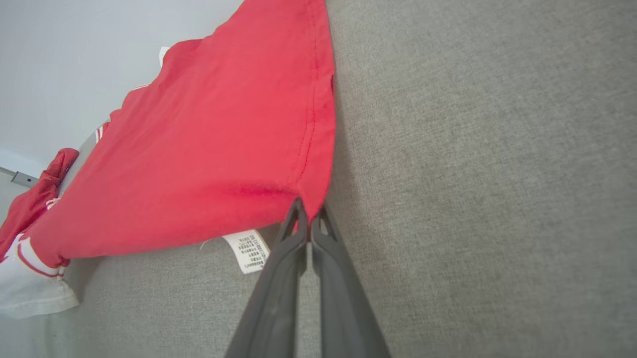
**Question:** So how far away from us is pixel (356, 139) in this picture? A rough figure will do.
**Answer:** 14cm

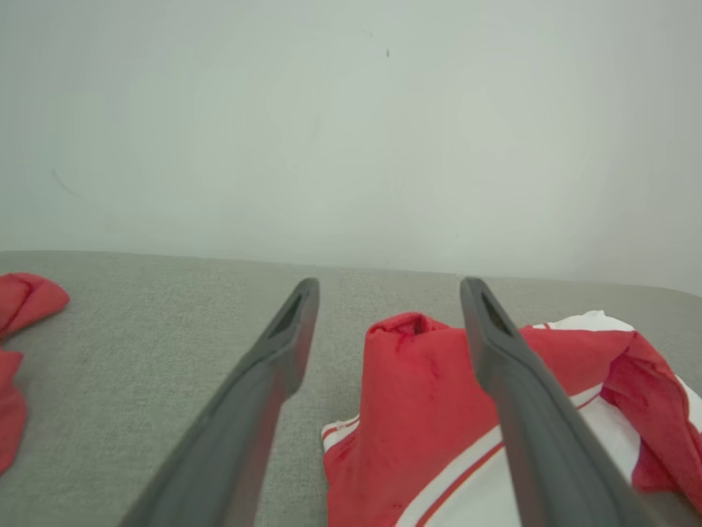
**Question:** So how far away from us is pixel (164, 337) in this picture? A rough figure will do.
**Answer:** 26cm

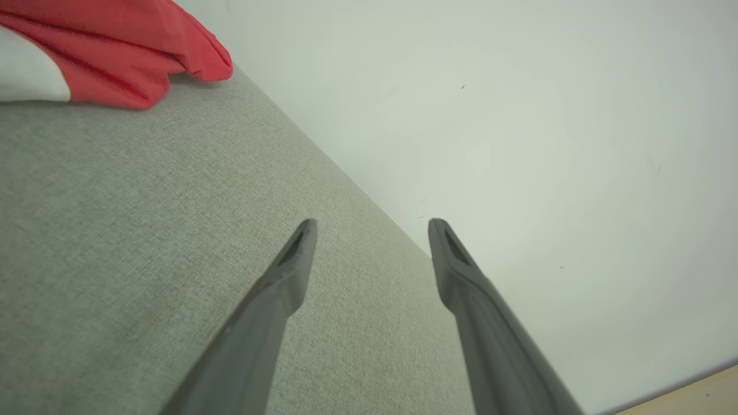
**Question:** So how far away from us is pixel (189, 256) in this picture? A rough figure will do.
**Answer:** 16cm

